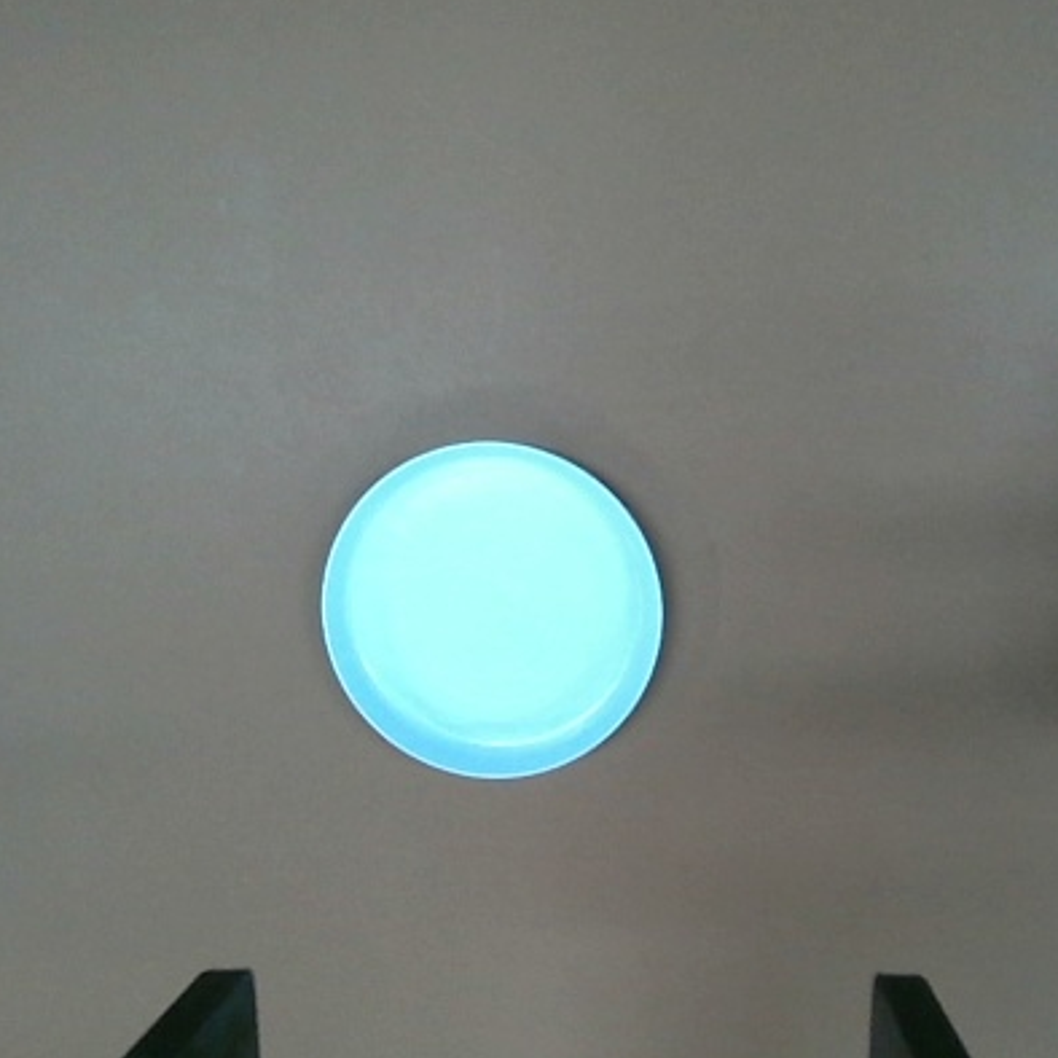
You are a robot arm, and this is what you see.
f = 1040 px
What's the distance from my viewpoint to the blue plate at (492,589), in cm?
It's 58.0 cm away.

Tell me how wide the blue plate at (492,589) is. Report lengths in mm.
Just about 187 mm.

